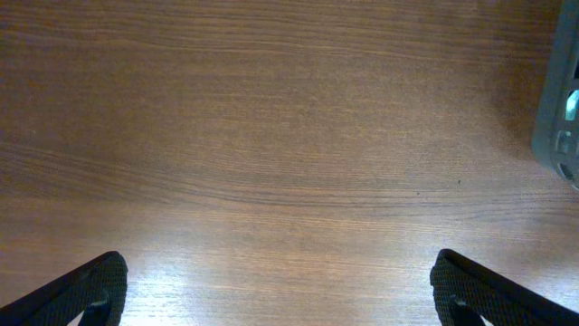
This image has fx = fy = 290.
- What's the depth to the spot at column 39, row 248?
A) 589 millimeters B) 352 millimeters
- B)
- How far from the camera would you say the spot at column 443, row 189 is?
A) 180 millimeters B) 318 millimeters
- B)
- The spot at column 44, row 170 is less than 200 millimeters from camera, true?
A) Yes B) No
- B)
- How far away from the viewer does the spot at column 267, row 150 sit?
A) 887 millimeters B) 319 millimeters C) 532 millimeters
- B)
- Straight-line distance, the spot at column 39, row 248 to the spot at column 153, row 247?
A) 289 millimeters B) 587 millimeters C) 143 millimeters
- C)
- Depth estimate for the spot at column 160, row 230, please.
A) 231 millimeters B) 745 millimeters C) 504 millimeters D) 341 millimeters
- D)
